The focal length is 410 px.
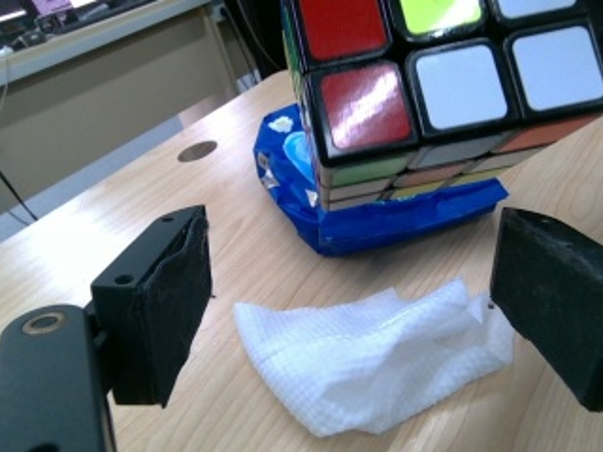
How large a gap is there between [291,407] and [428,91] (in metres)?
0.144

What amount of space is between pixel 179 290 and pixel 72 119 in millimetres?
1631

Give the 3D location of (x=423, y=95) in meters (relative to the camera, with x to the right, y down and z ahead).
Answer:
(0.027, -0.029, 0.091)

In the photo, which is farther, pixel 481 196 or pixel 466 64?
pixel 481 196

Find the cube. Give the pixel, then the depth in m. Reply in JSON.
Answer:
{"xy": [440, 85], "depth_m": 0.091}

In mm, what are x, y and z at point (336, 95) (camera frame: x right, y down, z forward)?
(8, -30, 92)

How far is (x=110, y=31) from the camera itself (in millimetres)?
1474

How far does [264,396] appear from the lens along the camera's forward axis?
20.4 cm

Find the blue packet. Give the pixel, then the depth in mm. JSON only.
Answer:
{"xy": [402, 221], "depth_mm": 236}

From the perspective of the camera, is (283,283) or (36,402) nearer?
(36,402)

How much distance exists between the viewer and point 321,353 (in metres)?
0.182

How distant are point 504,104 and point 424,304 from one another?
109 mm

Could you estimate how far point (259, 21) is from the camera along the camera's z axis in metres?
1.364

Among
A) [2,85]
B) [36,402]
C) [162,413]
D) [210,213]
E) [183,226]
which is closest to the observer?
[36,402]

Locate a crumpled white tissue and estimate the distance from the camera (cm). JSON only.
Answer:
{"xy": [374, 351], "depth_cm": 17.0}

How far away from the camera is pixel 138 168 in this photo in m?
0.491

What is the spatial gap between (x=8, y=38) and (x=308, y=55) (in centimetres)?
185.0

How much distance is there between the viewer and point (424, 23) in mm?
91

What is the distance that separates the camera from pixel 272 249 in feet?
0.973

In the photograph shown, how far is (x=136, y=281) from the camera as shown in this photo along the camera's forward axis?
69mm
